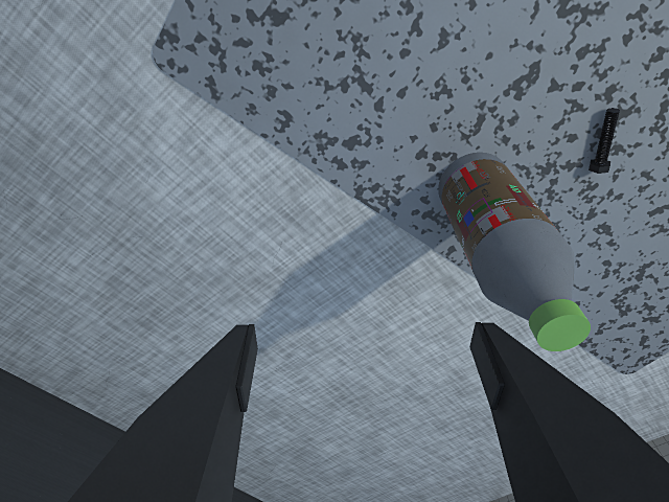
distance from the bottle at 513,249 to the spot at pixel 269,77 is roughly 22.4 cm
As for the bottle at 513,249 and the spot at pixel 252,446, the farther away is the spot at pixel 252,446.
The spot at pixel 543,75 lies at roughly 35.7 cm from the camera.
The real-world distance between the spot at pixel 359,163 and the bolt at 605,142 is approximately 20.9 cm.
The bolt at 605,142 appears at a camera distance of 37.9 cm.
The spot at pixel 644,336 is at a depth of 53.4 cm.
The scene depth at the spot at pixel 359,163 is 39.6 cm.
In camera coordinates, the spot at pixel 625,342 has a depth of 54.0 cm.
